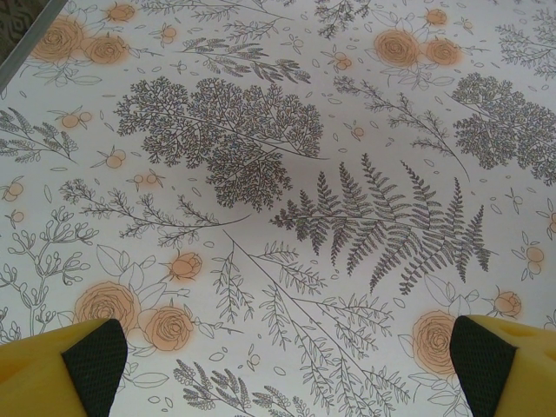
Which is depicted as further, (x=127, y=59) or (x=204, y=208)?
(x=127, y=59)

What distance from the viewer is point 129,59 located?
269mm

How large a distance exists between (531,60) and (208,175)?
0.302 meters

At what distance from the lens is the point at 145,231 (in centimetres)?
22.8

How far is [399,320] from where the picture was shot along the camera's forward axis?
22.3 centimetres

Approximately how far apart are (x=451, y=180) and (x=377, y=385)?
6.17 inches

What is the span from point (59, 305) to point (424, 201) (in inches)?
10.13

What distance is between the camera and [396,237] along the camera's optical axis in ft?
0.788

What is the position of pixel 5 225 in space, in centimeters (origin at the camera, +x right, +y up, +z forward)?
(-18.3, -1.1, 22.3)

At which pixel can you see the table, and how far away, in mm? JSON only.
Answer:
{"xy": [261, 217], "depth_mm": 237}

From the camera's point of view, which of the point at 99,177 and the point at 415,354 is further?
the point at 99,177

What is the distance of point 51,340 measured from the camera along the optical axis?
0.252 feet

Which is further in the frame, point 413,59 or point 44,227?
point 413,59

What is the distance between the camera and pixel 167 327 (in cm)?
21.1

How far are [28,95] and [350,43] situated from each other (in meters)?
0.260

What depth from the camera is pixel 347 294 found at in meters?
0.226

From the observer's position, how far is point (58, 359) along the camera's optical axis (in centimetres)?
6.9

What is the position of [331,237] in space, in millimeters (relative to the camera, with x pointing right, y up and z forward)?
(35, -20, 236)
